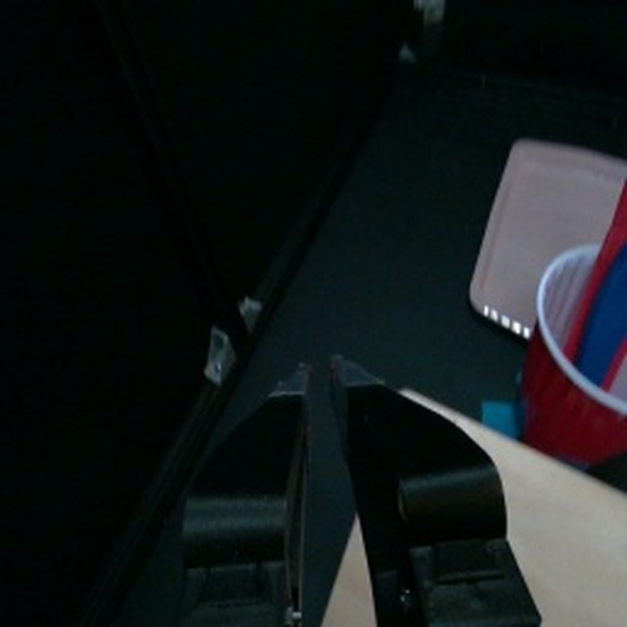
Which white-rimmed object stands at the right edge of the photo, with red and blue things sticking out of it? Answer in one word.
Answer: Cup
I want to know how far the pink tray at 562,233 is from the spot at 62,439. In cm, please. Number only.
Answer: 47.0
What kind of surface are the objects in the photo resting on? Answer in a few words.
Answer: A dark, flat surface
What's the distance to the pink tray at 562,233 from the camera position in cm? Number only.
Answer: 40.4
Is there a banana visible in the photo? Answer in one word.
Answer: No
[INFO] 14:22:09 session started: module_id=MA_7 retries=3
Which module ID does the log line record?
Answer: The log line records the module ID MA_7.
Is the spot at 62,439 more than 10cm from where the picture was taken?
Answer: Yes.
